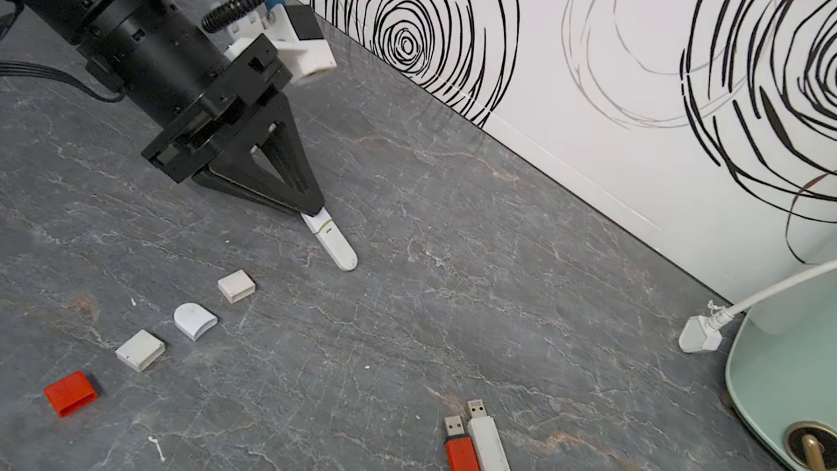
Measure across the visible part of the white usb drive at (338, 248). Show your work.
Actual span ≈ 4.8 cm
Opposite edges: (316, 216), (353, 269)
Span in the image = sqrt((353 - 316)^2 + (269 - 216)^2) = 65 px
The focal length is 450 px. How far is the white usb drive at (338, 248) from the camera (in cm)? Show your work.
Depth = focal length * actual span / span in the image = 450 * 4.8 / 65 = 33.2 cm
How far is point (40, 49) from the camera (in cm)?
38.5
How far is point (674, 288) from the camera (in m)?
0.496
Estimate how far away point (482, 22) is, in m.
0.556
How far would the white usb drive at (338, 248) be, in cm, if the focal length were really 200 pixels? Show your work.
Depth = focal length * actual span / span in the image = 200 * 4.8 / 65 = 14.8 cm
